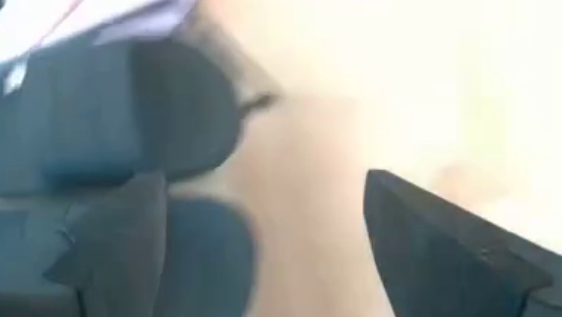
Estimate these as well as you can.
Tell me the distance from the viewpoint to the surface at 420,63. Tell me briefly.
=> The depth is 0.411 meters.
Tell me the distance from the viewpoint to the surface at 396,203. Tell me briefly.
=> The depth is 0.095 meters.
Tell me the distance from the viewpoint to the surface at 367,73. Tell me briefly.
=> The depth is 0.423 meters.
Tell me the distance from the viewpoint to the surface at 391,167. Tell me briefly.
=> The depth is 0.405 meters.
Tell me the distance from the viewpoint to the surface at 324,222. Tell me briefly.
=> The depth is 0.415 meters.
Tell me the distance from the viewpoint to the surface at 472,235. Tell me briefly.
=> The depth is 0.076 meters.
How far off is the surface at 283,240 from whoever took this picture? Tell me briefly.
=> Its depth is about 0.424 meters.
